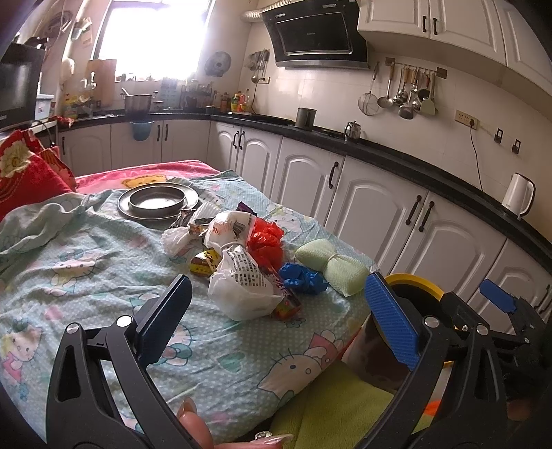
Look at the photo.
[request] Depth-wise, which is further back, the bin located at 414,282 or the table located at 104,276? Tell me briefly.
[reply] The bin, it's more distant.
[request] Depth-wise, which is further back, the point at 319,202 or the point at 175,142? Tell me briefly.
[reply] The point at 175,142, it's more distant.
[request] Depth-wise, which is further back, the point at 288,292 or the point at 248,197? Tell me briefly.
[reply] The point at 248,197, it's more distant.
